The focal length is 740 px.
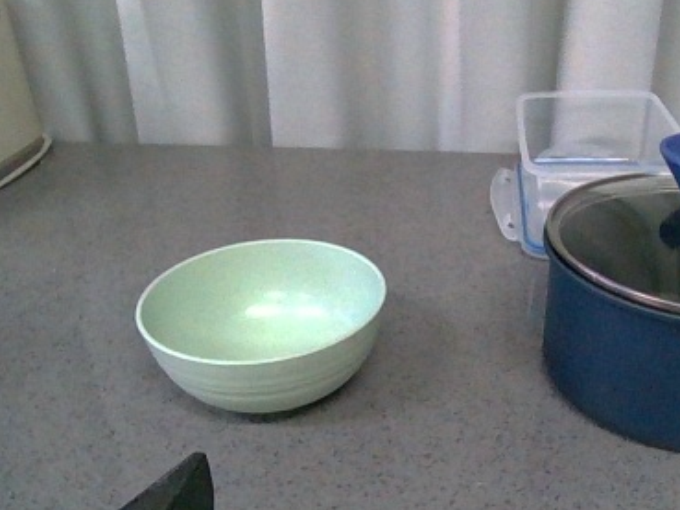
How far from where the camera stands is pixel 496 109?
0.746 metres

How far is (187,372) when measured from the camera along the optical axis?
37.3 centimetres

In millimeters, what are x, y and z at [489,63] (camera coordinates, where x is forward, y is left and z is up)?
(724, -148, 189)

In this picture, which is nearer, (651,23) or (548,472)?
(548,472)

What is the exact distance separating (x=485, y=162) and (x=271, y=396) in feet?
1.447

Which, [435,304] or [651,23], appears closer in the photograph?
[435,304]

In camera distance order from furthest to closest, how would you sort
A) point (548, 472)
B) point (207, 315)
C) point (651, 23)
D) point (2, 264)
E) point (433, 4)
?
point (433, 4), point (651, 23), point (2, 264), point (207, 315), point (548, 472)

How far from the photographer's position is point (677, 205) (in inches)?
15.46

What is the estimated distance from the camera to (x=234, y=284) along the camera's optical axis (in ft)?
1.534

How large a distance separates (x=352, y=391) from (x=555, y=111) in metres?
0.432

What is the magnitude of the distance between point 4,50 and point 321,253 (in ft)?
1.504

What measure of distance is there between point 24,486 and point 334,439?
5.98 inches

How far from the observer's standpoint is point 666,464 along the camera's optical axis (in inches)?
13.57

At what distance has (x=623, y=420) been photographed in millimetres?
359

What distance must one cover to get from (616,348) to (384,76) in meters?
0.502

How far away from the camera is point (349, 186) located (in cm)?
70.5

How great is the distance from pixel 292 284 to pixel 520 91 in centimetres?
38.1

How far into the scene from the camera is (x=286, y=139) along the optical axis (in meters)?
0.817

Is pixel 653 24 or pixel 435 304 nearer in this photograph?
pixel 435 304

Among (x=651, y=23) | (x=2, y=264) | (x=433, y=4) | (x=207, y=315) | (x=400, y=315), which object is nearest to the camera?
(x=207, y=315)

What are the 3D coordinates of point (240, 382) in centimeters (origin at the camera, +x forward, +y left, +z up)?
(36.5, 4.8, -6.3)

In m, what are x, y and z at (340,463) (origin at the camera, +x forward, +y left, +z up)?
(0.368, 0.000, -0.105)

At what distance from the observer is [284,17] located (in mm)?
750
